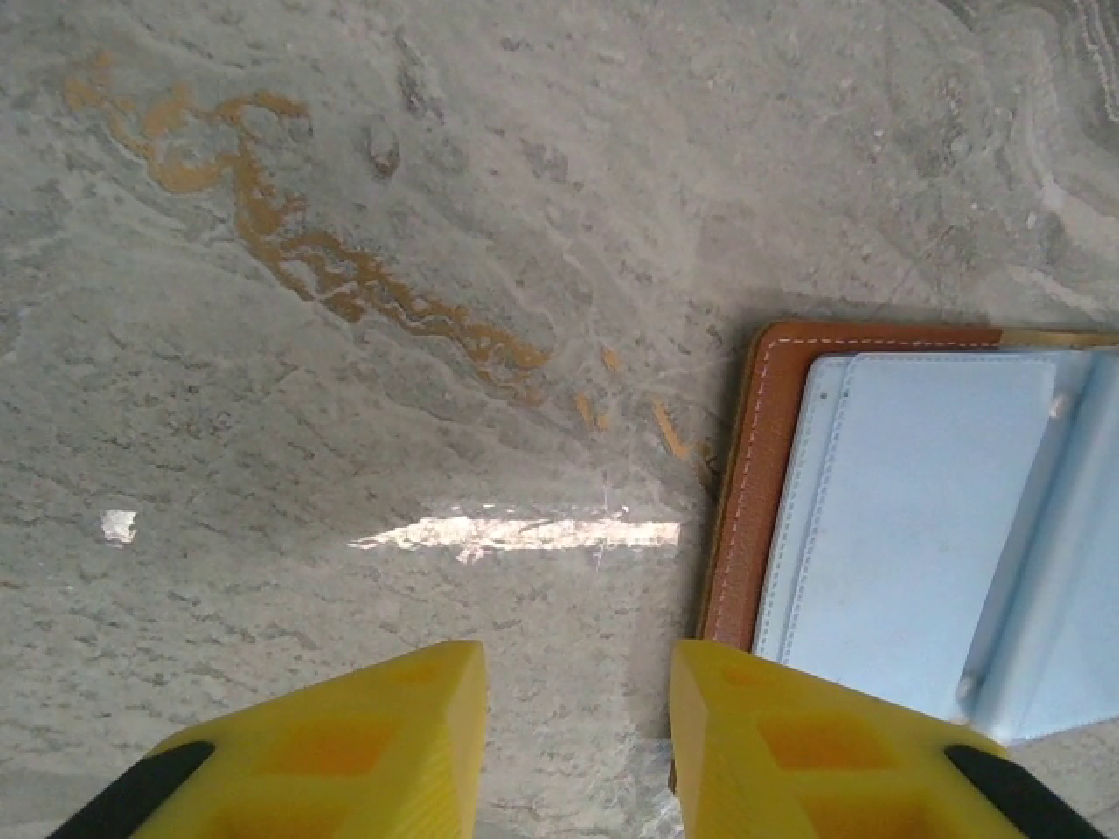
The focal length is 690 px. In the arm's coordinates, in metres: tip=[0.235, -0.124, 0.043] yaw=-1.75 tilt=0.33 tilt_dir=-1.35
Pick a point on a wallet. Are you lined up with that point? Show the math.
Wallet: pixel (918, 528)
Spot straight below the gripper: (520, 560)
Offset right in the image ~ 0.083 m
Offset up in the image ~ -0.005 m (as if seen from straight overhead; perspective puts the point's pixel above the landing spot)
Image right, in the arm's axes = (cos(yaw), sin(yaw)) = (cos(-1.75), sin(-1.75)) = (-0.178, -0.984)
Image up, in the arm's axes = (-sin(yaw), cos(yaw)) = (0.984, -0.178)
Move = offset right * image right + offset up * image up = 0.083 * (-0.178, -0.984) + (-0.005) * (0.984, -0.178) = (-0.020, -0.081) m
New position = tip + move = (0.235, -0.124) + (-0.020, -0.081) = (0.215, -0.205) m
Length of the move = sqrt((-0.020)**2 + (-0.081)**2) = 0.083 m
Lined up (within 0.02 m)? 0.083 >= 0.02, so no
